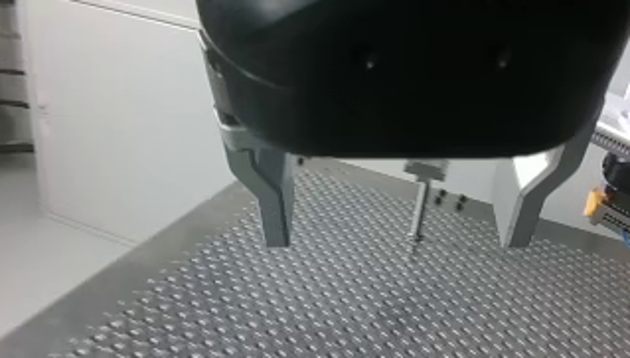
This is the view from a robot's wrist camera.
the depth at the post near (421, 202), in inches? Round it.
28 in
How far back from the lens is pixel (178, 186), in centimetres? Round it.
170 cm
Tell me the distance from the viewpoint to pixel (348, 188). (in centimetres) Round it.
83 cm
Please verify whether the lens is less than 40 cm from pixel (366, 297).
nope
